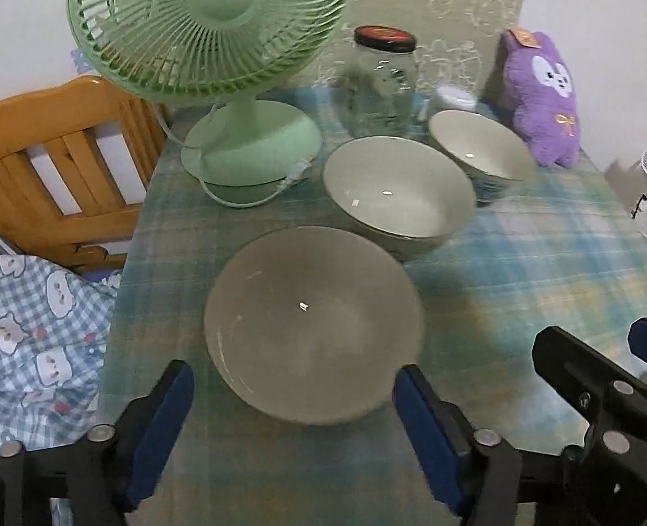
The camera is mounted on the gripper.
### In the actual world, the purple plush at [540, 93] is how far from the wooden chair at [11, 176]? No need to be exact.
91 centimetres

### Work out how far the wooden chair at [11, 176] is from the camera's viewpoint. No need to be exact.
43 centimetres

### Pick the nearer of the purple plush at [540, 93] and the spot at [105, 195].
the purple plush at [540, 93]

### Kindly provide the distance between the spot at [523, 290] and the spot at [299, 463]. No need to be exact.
25 centimetres

